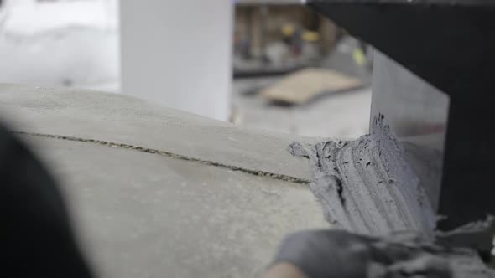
The depth of the trowel blade is 79.6cm.
